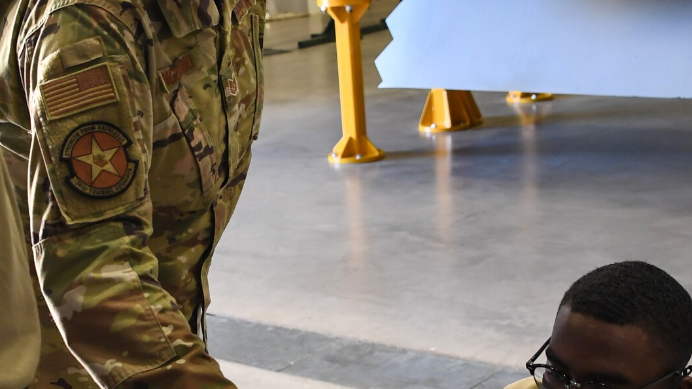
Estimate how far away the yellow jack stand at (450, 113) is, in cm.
743.0
